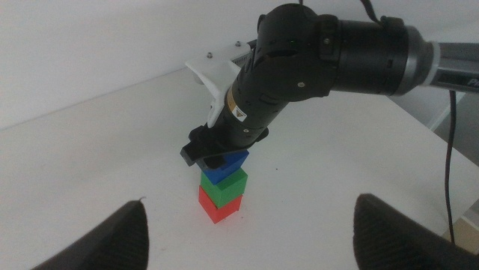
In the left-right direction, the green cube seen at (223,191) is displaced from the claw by 2.7 centimetres to the left.
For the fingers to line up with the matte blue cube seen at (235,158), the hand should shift 0.9 centimetres to the left.
